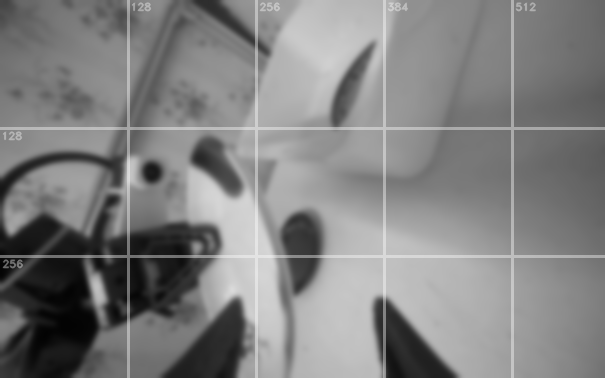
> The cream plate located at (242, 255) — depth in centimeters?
15.5
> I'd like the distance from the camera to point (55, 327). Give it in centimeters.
20.7
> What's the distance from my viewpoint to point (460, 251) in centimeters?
20.4
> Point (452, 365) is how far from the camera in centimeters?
18.3
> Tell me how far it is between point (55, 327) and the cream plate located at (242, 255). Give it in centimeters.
22.0
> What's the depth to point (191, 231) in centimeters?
18.3
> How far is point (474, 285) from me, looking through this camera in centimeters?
18.8
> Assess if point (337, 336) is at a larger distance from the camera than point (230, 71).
no
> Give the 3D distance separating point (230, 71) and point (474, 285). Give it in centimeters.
73.6
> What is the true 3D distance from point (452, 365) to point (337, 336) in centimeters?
14.2
